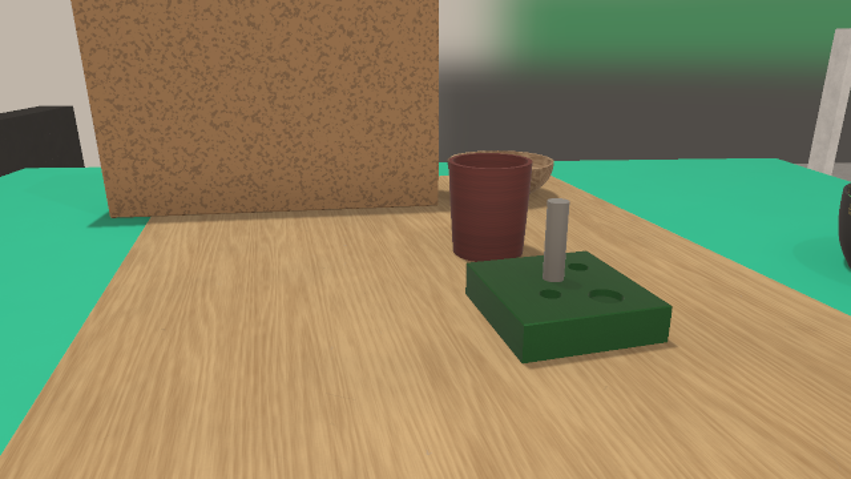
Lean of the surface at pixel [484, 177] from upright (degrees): 2 degrees
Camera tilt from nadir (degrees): 71 degrees
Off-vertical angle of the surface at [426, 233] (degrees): 90 degrees
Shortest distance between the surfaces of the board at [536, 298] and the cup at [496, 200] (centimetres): 3.4 cm
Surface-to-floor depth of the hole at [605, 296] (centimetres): 0.3 cm
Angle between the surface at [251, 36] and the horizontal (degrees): 90 degrees
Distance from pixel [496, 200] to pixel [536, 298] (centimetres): 8.4 cm
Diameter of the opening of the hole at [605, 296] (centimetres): 1.4 cm
